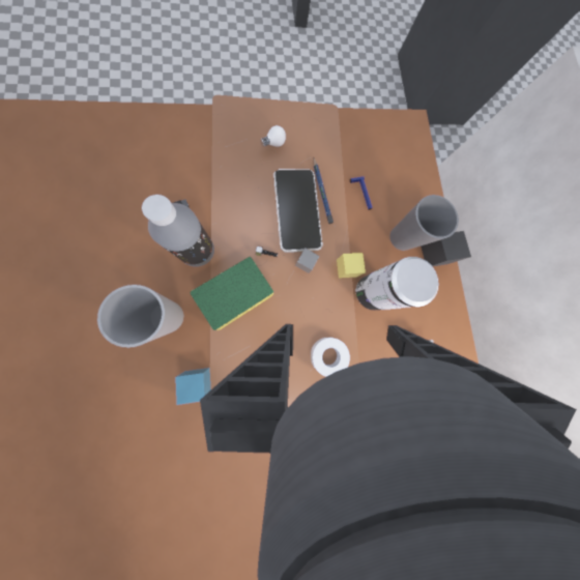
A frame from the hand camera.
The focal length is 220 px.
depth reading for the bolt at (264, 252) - 37.7 cm
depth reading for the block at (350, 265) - 36.7 cm
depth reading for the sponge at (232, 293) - 33.5 cm
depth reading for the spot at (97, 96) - 121.7 cm
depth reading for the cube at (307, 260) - 36.6 cm
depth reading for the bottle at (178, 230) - 26.2 cm
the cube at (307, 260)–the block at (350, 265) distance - 7.4 cm
